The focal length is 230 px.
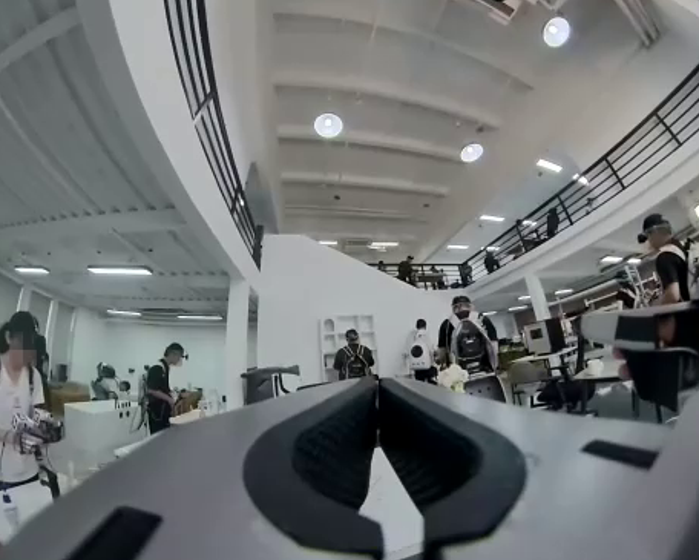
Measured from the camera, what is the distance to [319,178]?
22.585 feet

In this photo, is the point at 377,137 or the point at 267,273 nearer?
the point at 267,273

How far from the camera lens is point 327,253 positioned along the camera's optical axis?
4.98 meters

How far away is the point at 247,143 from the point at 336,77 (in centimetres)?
241.3

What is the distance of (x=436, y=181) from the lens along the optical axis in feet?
24.27

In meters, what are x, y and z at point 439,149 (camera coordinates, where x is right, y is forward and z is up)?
(2.630, 5.962, 3.904)

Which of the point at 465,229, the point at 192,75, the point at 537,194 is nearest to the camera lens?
the point at 192,75

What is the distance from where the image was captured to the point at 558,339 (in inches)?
99.75

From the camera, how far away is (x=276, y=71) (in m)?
3.76

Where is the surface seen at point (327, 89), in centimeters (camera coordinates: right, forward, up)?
(-61.1, 433.0, 431.1)

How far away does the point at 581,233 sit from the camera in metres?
3.36

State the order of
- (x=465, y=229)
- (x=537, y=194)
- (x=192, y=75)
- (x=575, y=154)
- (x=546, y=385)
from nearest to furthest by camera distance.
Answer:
(x=192, y=75) → (x=546, y=385) → (x=575, y=154) → (x=537, y=194) → (x=465, y=229)

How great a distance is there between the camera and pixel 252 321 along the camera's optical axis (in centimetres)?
613.8

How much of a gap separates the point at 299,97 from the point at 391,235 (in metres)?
7.17

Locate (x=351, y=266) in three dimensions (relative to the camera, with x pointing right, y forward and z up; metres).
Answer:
(0.045, 4.972, 0.295)

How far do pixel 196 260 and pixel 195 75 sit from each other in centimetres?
256.8

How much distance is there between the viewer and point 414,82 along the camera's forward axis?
4.05 m

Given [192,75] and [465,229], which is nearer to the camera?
[192,75]

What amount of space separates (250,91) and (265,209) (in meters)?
3.39

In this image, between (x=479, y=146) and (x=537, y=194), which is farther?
(x=537, y=194)

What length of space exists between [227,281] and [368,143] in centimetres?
490.1

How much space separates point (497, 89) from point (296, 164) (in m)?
5.95

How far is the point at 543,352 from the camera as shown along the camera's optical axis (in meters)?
2.60
